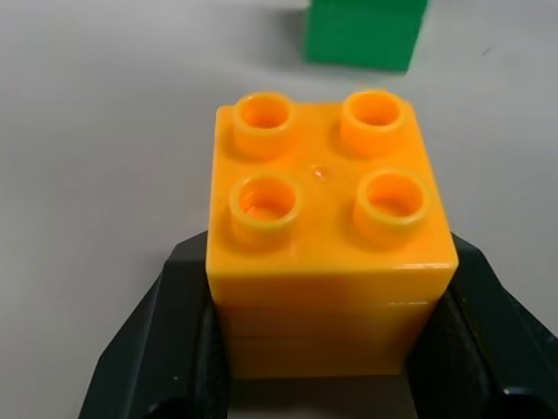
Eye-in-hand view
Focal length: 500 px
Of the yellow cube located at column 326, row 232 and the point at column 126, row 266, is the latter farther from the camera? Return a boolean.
True
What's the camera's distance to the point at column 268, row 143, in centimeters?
7.7 centimeters
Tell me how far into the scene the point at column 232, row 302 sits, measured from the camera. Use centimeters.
6.9 centimeters
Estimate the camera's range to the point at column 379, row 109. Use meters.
0.085 meters
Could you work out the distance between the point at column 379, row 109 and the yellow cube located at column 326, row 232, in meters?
0.028 meters
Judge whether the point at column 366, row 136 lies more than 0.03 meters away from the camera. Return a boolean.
True
